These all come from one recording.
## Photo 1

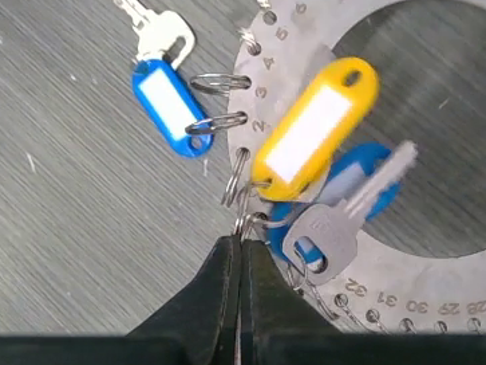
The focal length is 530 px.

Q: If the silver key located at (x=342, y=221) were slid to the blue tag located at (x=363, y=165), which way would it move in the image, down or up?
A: up
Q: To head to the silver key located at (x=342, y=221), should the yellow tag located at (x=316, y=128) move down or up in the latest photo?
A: down
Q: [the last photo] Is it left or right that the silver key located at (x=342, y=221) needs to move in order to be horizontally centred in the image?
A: left
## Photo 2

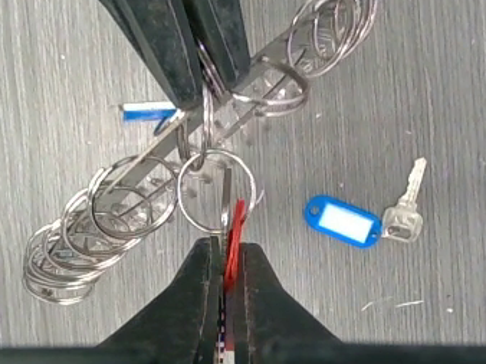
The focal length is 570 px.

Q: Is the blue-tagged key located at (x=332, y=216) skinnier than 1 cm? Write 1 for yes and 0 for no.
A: 0
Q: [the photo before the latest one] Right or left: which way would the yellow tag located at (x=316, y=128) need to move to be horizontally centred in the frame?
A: left
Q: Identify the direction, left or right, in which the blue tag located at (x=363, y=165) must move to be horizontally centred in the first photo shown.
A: left
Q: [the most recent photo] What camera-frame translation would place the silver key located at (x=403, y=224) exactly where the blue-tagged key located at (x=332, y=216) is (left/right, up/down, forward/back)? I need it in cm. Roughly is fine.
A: left: 4 cm, then up: 0 cm, then back: 0 cm
